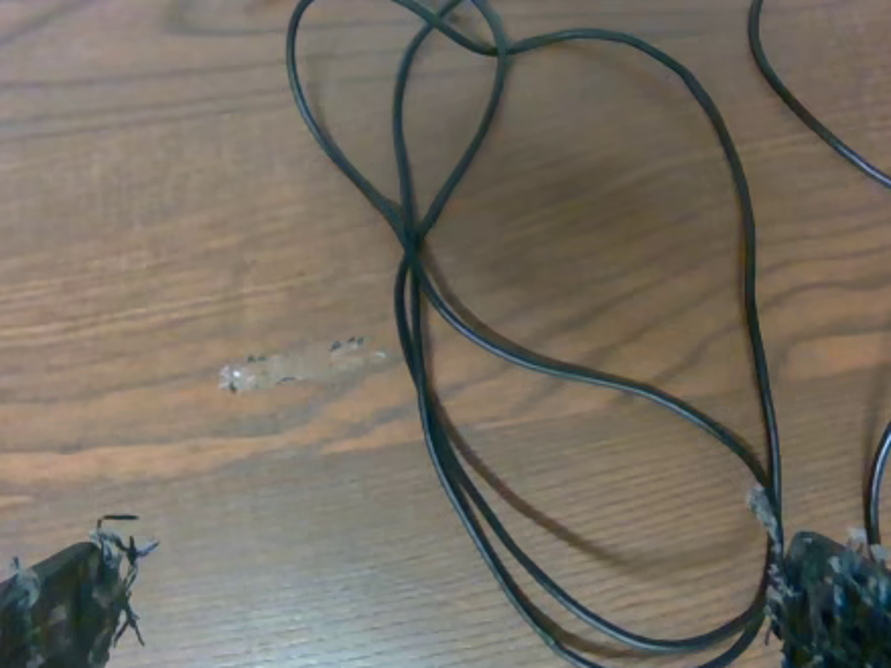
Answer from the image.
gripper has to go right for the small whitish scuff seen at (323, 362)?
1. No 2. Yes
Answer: 1
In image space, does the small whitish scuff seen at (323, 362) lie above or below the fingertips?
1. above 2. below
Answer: 1
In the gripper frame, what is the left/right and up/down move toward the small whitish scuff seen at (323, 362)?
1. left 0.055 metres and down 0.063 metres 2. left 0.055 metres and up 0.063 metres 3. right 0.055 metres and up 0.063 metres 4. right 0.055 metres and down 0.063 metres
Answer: 1
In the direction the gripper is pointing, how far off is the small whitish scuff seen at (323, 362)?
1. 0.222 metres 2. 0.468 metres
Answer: 1
